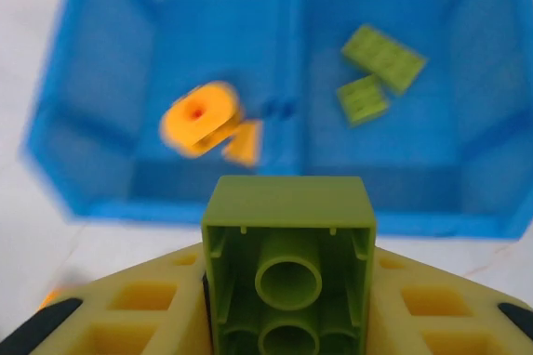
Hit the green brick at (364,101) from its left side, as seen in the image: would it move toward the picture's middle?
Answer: no
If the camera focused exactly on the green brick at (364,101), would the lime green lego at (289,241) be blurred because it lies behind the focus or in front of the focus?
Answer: in front of the focus
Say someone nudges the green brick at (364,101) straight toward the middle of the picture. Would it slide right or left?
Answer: left
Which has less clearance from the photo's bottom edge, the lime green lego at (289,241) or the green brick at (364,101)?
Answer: the lime green lego
